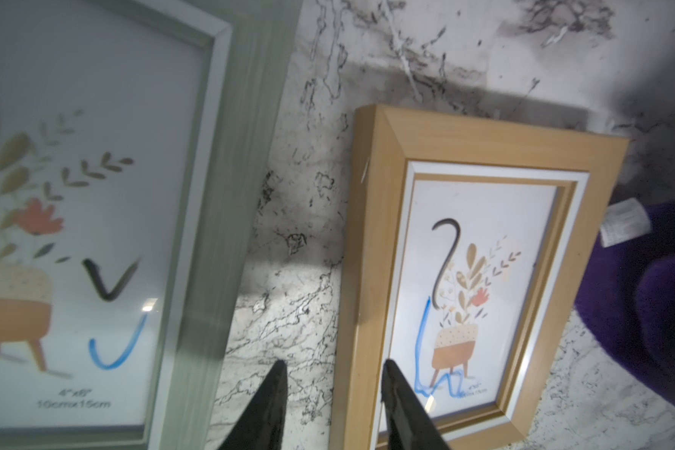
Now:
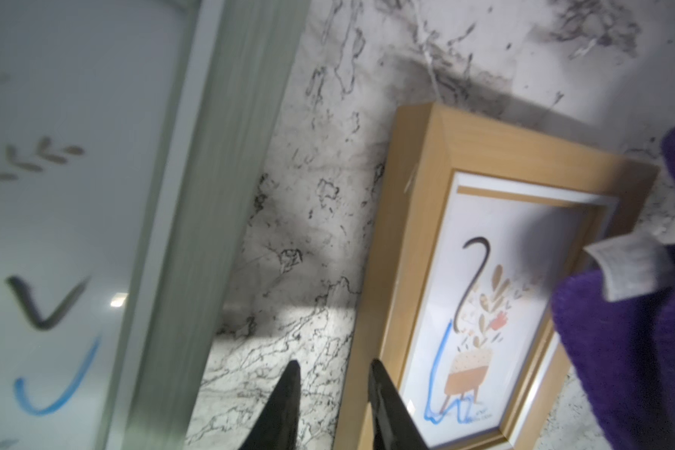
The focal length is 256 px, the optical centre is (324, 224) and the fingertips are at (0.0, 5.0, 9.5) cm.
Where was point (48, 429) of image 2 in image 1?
[114, 381]
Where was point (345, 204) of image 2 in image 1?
[340, 192]
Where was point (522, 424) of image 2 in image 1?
[517, 398]
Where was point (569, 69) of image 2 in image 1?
[542, 57]
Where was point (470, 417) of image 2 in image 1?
[463, 391]
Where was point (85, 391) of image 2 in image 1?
[139, 352]
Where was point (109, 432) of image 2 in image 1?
[158, 388]
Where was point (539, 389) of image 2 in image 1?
[530, 363]
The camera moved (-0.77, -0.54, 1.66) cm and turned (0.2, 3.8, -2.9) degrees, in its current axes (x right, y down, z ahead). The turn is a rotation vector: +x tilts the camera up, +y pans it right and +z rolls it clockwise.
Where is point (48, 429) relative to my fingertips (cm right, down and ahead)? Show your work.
In image 1: (114, 381)
Lens distortion: small
Corrected for the turn = (114, 381) rotated by (-0.2, -3.8, 2.9) degrees = (75, 380)
Disparity in y = 380 − 429 = -49 px
Pixels from centre = 380 − 224 = 156 px
Depth = (focal length × move down − pixels from centre × move ahead) / disparity = (256 × (-0.54) − 156 × 1.66) / (-49) = (-138.24 − 258.96) / (-49) = -397.2 / (-49) = 8.1 cm
Right of the camera ≈ -8.7 cm
Down from the camera ≈ 6.1 cm
From the fingertips = (right, down, depth) − fingertips = (-8.7, 6.1, 8.1) − (0.0, 5.0, 9.5) = (-8.7, 1.1, -1.4) cm
Between the fingers? no
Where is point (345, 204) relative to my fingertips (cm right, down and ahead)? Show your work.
In image 1: (340, 192)
Lens distortion: small
Corrected for the turn = (340, 192) rotated by (-0.2, -3.8, 2.9) degrees = (325, 193)
Disparity in x = 325 − 345 = -20 px
Pixels from centre = 325 − 324 = 1 px
Depth = (focal length × move right − pixels from centre × move ahead) / disparity = (256 × (-0.77) − 1 × 1.66) / (-20) = (-197.12 − 1.66) / (-20) = -198.78 / (-20) = 9.9 cm
Right of the camera = (x − centre x) × depth / focal length = (345 − 324) × 9.9 / 256 = 0.8 cm
Down from the camera = (y − centre y) × depth / focal length = (204 − 224) × 9.9 / 256 = -0.8 cm
From the fingertips = (right, down, depth) − fingertips = (0.8, -0.8, 9.9) − (0.0, 5.0, 9.5) = (0.8, -5.8, 0.4) cm
Between the fingers? no
